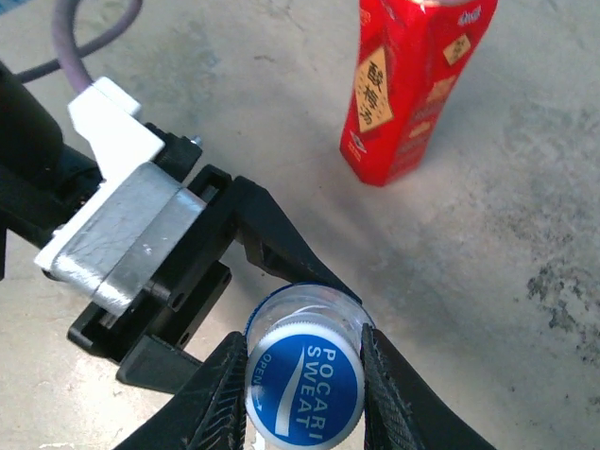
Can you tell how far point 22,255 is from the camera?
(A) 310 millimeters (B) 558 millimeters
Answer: (A)
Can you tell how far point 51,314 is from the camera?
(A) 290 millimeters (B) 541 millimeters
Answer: (A)
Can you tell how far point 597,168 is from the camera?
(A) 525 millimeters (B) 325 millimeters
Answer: (B)
